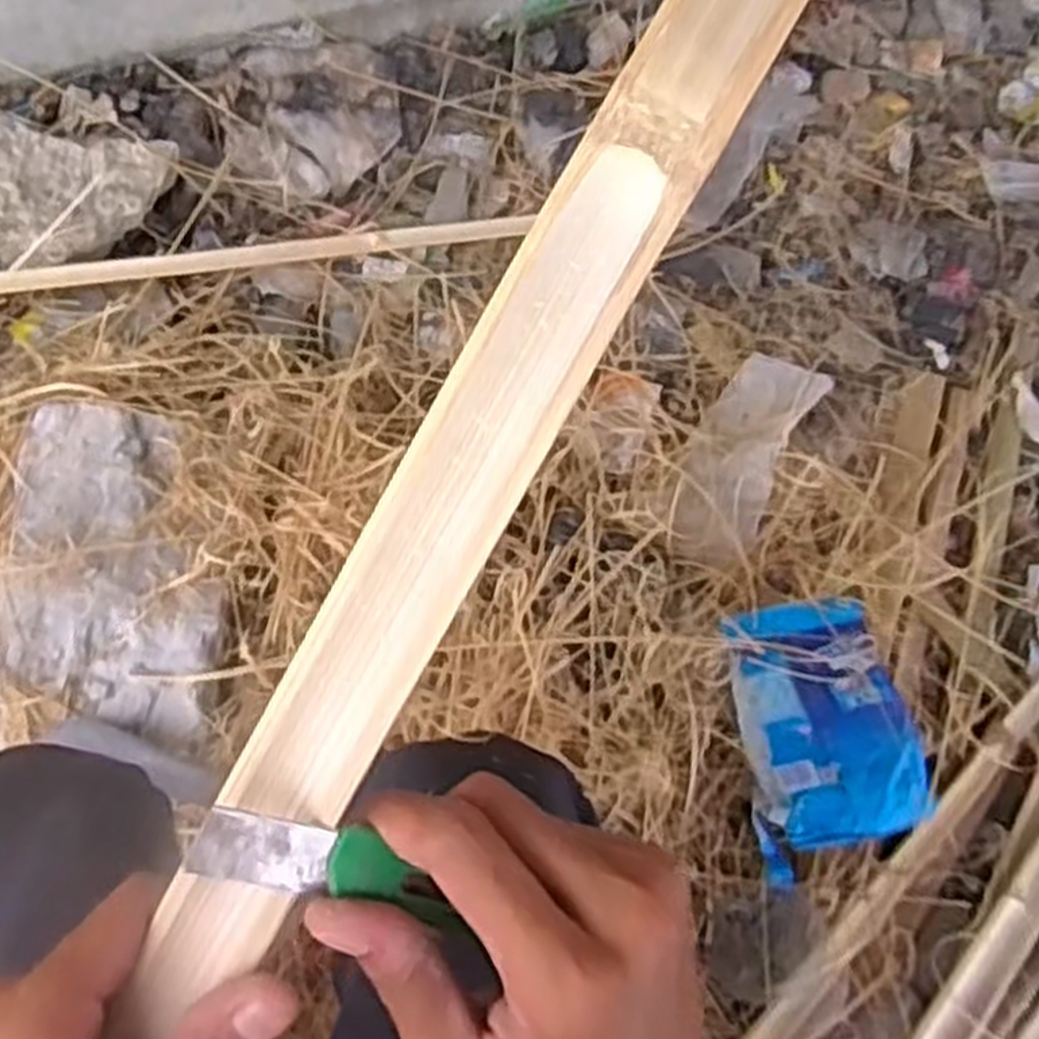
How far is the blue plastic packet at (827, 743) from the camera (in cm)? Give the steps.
Edge pixels: (794, 601), (851, 849)
True size ≈ 21.0 cm
Apparent size = √((851 − 794)² + (849 − 601)²) = 254 px
Focal length ≈ 1050 px
Distance from the camera = focal length × true size ÷ apparent size = 1050 × 21.0 ÷ 254 = 86.8 cm
